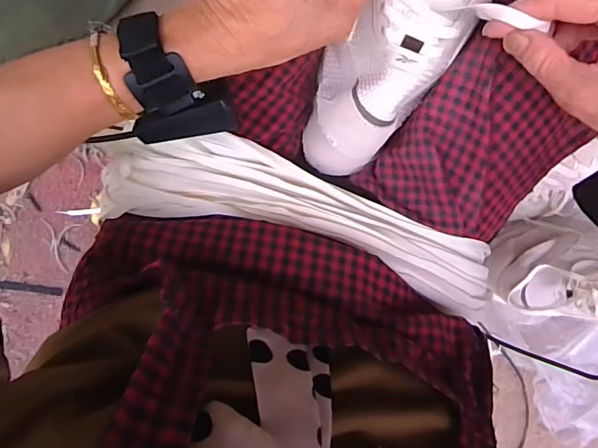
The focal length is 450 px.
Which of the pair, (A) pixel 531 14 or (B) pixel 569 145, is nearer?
(A) pixel 531 14

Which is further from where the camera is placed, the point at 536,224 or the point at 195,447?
the point at 536,224

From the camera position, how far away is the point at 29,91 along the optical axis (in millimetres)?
249

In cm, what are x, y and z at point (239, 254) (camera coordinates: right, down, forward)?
(-4.2, 2.2, 32.1)

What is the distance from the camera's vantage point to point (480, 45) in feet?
1.148

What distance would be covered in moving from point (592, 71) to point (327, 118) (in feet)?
0.584

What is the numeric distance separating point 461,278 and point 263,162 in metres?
0.192

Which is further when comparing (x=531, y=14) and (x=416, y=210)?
(x=416, y=210)

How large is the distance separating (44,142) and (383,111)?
0.763 ft

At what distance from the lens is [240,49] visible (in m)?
0.271

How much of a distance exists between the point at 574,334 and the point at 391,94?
2.131ft

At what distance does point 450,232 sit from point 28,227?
694 millimetres

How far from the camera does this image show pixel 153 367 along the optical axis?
0.691 ft

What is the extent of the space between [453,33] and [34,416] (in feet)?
1.113

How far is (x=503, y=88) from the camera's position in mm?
349

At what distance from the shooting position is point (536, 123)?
0.356 m

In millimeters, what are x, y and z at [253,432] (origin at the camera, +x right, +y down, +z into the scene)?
(-20, 94, 204)

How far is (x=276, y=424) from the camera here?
0.694ft

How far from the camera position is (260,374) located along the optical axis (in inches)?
9.30

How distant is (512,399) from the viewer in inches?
32.26

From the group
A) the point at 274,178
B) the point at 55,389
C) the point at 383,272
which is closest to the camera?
the point at 55,389

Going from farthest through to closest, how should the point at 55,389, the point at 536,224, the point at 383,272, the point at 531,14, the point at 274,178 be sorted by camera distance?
the point at 536,224 → the point at 274,178 → the point at 383,272 → the point at 531,14 → the point at 55,389

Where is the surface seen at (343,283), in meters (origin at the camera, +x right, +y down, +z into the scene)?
(0.031, 0.042, 0.321)
